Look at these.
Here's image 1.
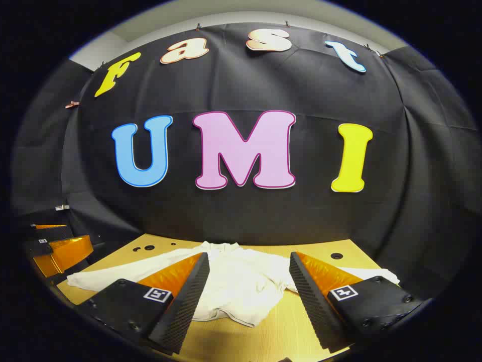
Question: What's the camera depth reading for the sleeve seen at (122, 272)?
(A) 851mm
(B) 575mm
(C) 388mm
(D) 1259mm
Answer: C

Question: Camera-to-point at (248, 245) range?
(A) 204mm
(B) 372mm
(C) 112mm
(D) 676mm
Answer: D

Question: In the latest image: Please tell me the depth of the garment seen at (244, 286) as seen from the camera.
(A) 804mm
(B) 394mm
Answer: B

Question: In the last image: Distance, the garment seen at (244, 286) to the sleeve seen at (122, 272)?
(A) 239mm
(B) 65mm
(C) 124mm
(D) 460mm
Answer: D

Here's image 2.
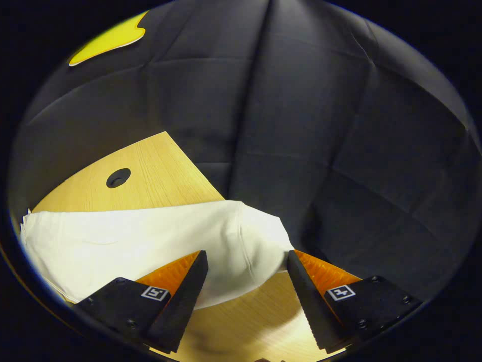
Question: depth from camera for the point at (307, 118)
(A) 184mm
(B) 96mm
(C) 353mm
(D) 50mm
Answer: C

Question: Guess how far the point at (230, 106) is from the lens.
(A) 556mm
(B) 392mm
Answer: B

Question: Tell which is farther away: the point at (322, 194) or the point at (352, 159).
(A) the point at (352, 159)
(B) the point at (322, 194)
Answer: B

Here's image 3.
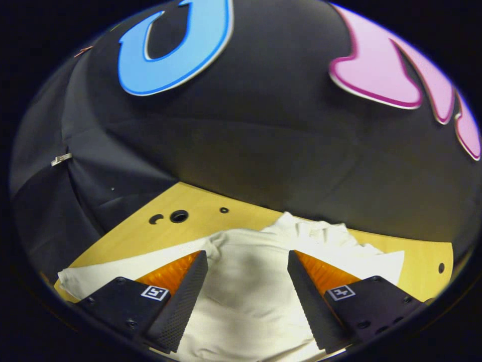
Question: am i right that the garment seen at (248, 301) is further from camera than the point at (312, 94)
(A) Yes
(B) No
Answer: A

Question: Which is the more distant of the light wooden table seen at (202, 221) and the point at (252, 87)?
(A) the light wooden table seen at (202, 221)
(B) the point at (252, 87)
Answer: A

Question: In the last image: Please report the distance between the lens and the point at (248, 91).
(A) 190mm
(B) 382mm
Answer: A

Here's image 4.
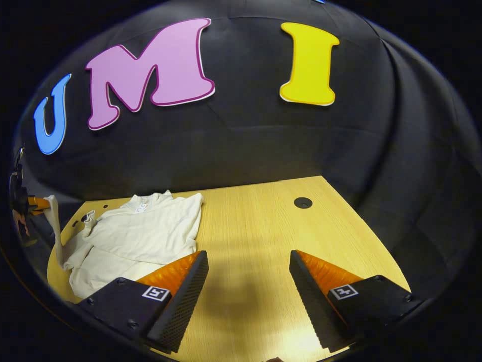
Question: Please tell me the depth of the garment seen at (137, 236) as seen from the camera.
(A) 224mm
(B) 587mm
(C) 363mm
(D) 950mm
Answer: C

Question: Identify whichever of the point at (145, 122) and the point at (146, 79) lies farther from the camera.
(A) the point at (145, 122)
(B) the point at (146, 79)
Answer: A

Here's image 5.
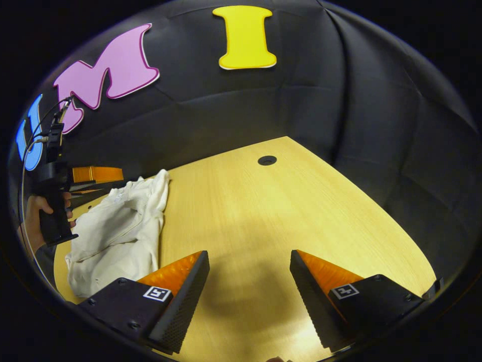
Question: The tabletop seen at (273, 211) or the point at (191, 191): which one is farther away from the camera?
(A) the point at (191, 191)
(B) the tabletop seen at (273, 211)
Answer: A

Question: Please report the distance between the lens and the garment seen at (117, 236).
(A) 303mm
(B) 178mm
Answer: A

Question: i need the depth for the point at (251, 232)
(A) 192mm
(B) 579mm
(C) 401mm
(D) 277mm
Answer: D

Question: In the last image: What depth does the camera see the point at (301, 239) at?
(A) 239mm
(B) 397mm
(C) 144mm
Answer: A

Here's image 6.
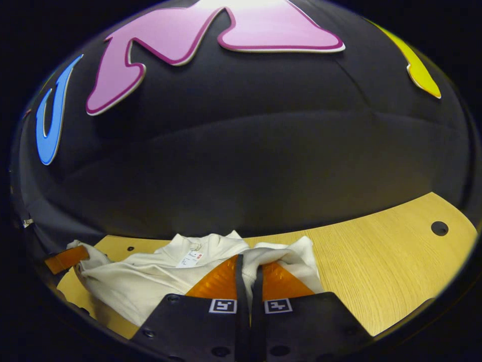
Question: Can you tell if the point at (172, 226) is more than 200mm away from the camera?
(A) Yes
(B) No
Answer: A

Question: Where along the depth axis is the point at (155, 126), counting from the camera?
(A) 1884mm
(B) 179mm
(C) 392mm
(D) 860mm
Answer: B

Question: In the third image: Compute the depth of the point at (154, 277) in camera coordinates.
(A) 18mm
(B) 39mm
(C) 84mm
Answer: C

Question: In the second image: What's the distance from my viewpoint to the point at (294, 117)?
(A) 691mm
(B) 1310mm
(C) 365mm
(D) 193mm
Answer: C

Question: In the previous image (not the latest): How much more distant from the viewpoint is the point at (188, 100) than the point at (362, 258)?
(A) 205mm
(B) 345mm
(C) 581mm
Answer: A

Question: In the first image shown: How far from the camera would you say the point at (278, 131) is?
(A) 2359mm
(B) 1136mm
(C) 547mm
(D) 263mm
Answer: C

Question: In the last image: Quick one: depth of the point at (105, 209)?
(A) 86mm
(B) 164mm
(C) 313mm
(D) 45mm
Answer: C

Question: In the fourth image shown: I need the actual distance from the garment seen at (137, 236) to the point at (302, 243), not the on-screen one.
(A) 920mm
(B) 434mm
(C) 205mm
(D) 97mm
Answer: B

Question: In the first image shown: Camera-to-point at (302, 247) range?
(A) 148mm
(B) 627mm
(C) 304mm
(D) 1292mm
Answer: B

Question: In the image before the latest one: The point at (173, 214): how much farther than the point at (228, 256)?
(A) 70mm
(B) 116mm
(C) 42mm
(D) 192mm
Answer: B

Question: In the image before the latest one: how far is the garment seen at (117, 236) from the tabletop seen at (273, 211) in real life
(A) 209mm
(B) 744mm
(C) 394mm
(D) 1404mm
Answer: C

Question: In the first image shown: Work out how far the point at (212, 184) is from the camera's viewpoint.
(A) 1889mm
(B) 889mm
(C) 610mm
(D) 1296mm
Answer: C

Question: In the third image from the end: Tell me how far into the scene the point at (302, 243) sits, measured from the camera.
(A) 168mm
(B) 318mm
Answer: B

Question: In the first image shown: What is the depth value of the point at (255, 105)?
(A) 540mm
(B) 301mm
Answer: A

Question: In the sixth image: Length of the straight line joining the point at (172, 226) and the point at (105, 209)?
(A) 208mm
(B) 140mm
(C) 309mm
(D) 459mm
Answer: A

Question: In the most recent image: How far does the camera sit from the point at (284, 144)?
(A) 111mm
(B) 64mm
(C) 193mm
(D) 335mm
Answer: C

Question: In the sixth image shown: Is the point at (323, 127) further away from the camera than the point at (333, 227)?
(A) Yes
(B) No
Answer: B

